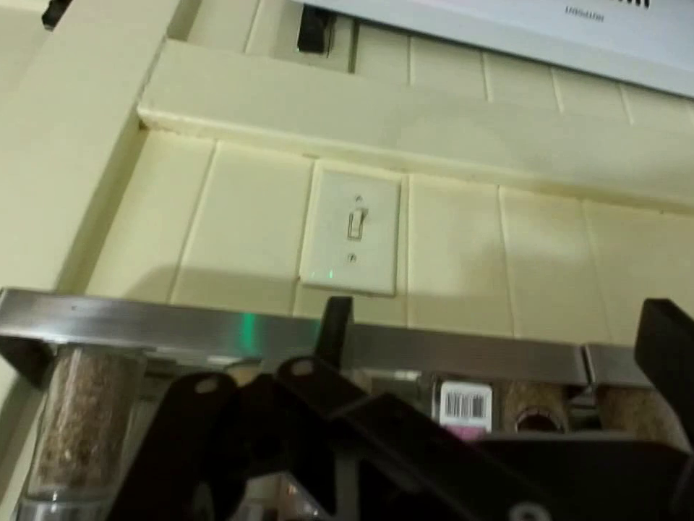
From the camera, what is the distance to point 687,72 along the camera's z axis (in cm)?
56.3

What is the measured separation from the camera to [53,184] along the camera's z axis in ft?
1.313

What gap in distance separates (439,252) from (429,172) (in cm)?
8.6

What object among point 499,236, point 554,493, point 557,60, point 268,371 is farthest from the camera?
point 557,60

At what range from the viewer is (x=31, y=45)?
1.980ft

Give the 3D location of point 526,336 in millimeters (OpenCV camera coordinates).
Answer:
(140, 59, 404)

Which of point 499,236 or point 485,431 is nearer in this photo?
point 485,431

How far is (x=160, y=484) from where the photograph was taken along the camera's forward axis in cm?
8.5

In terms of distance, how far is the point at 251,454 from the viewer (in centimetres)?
11.5

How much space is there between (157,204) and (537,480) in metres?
0.393

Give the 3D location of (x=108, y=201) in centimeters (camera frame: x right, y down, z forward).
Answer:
(-17.8, -4.4, 41.7)

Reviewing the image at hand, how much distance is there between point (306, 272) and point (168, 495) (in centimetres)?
32.7

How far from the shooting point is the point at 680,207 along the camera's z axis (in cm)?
49.3

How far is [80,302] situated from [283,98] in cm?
27.4

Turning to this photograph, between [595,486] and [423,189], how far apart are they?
40.4 cm

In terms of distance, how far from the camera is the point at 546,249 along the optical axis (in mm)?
454

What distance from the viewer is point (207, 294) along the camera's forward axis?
0.388 meters

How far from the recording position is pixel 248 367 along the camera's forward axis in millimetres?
300

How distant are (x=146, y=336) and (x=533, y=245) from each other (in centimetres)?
32.2

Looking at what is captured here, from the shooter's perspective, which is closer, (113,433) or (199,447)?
(199,447)

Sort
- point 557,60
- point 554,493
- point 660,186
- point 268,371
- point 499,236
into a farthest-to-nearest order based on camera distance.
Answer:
point 557,60 → point 660,186 → point 499,236 → point 268,371 → point 554,493

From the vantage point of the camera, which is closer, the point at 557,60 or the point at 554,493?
the point at 554,493

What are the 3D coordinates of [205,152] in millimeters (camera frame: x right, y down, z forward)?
(-118, -91, 460)
